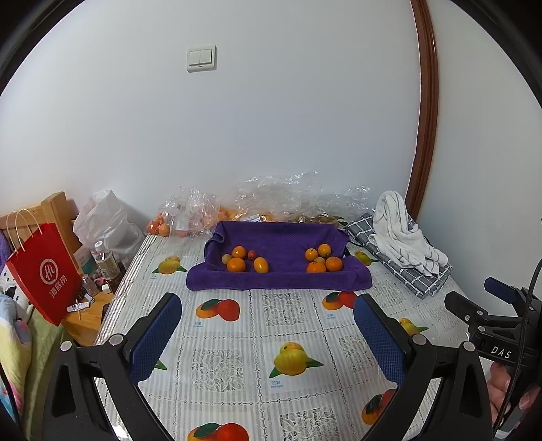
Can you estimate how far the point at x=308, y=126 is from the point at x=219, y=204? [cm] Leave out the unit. 36.1
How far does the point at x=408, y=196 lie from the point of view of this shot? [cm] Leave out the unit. 70.3
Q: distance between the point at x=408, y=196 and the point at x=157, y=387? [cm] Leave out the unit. 96.8
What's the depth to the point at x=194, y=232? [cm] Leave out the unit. 54.8
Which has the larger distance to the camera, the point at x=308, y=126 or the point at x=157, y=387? point at x=308, y=126
